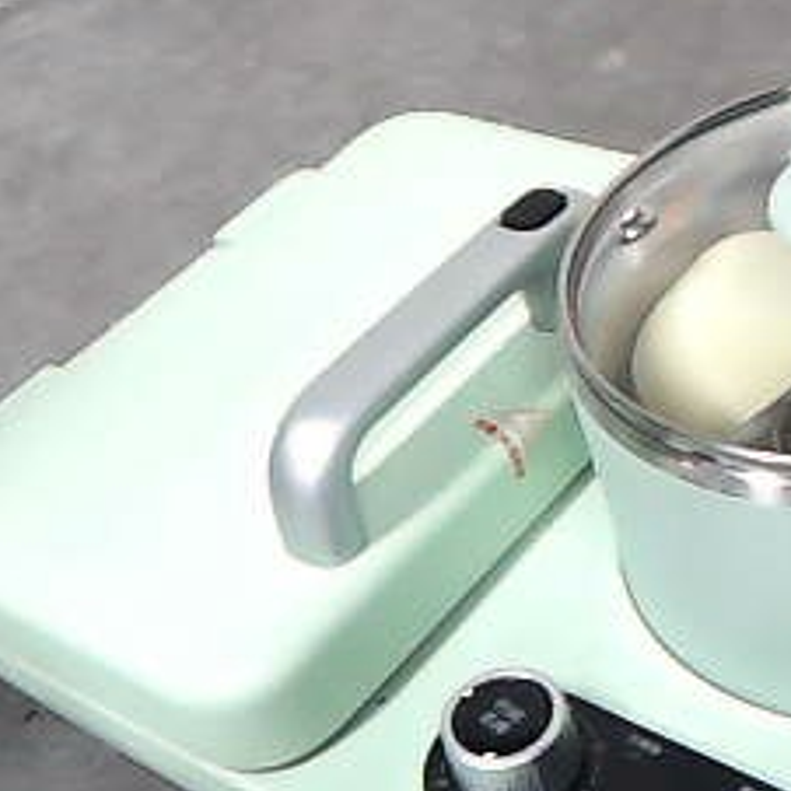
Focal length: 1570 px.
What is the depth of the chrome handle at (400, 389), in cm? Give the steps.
Real span ≈ 13.1 cm
Edges: (281, 529), (570, 191)
Span in pixels = √((570 − 281)² + (529 − 191)²) = 445 px
Distance from the camera = focal length × real span / span in pixels = 1570 × 13.1 / 445 = 46.2 cm
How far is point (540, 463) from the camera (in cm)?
46.0
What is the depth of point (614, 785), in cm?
39.6
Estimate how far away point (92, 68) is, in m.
0.858
